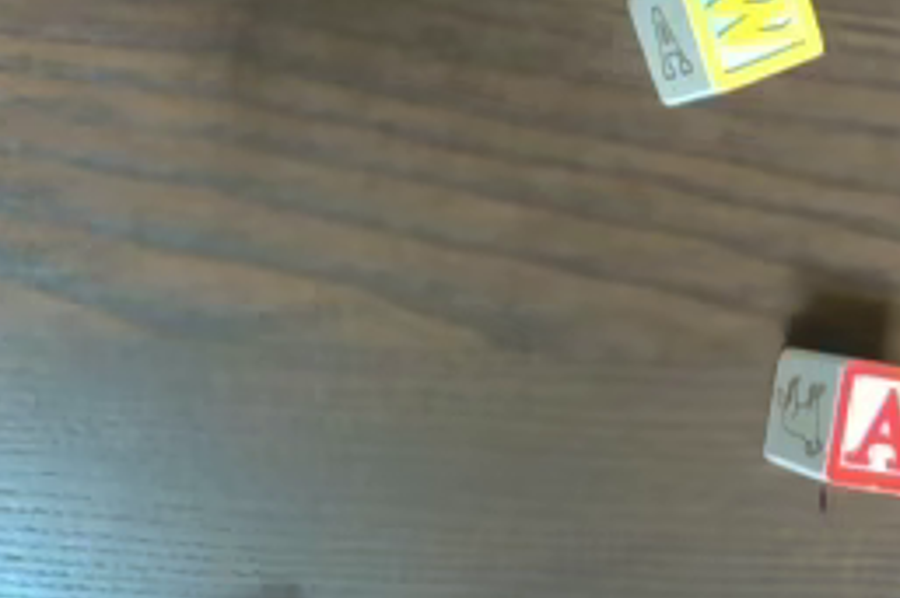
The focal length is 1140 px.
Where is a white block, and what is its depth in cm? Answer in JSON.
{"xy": [800, 403], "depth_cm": 28.5}
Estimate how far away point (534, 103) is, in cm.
28.8
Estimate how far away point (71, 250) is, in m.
0.28
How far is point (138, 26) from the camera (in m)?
0.28
